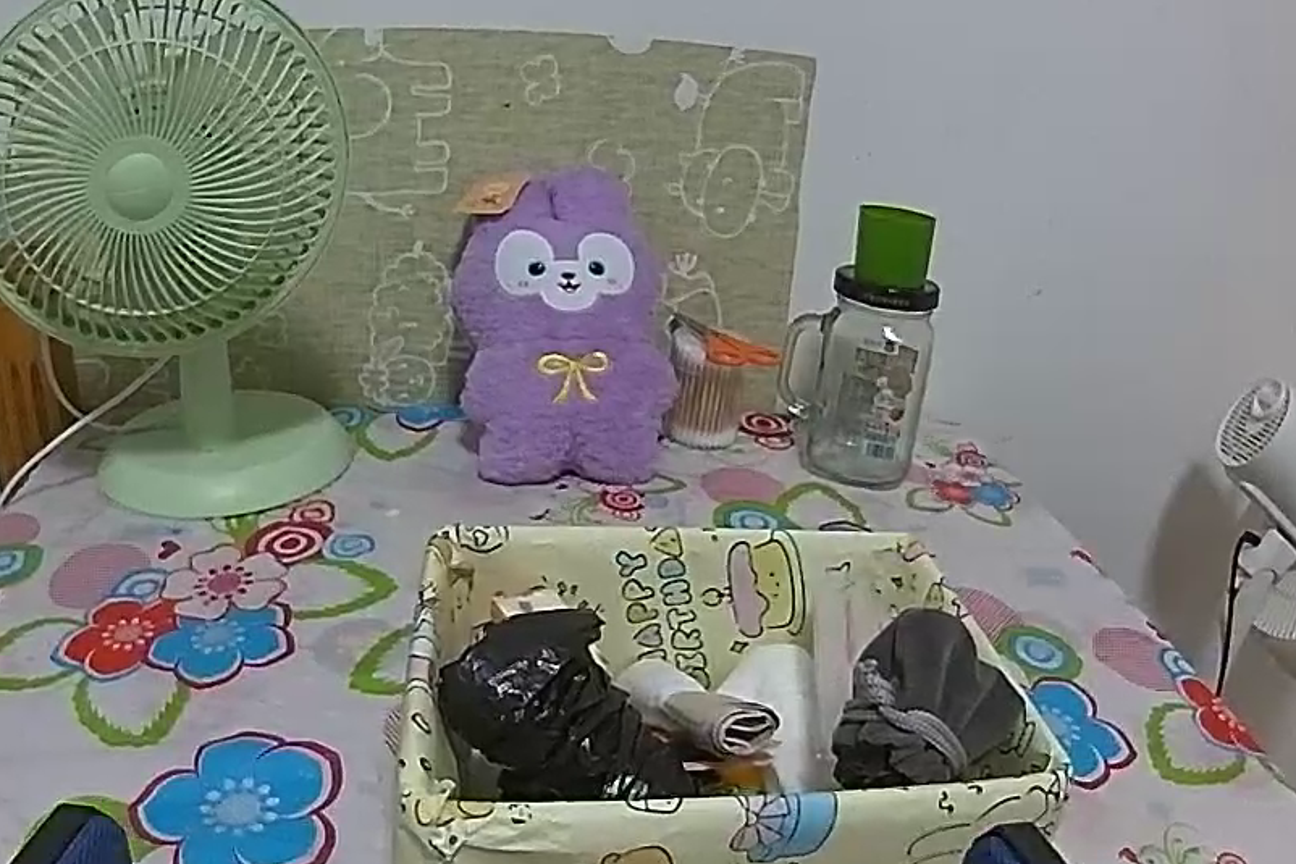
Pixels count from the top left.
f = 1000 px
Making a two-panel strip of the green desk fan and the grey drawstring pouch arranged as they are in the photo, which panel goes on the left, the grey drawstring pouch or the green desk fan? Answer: the green desk fan
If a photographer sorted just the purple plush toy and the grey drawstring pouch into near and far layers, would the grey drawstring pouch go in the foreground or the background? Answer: the foreground
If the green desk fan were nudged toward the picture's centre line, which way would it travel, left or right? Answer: right
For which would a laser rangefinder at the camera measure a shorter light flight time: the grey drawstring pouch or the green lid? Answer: the grey drawstring pouch
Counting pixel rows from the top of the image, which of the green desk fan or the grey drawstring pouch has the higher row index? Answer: the grey drawstring pouch
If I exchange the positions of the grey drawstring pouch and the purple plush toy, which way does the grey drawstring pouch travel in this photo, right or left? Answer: left
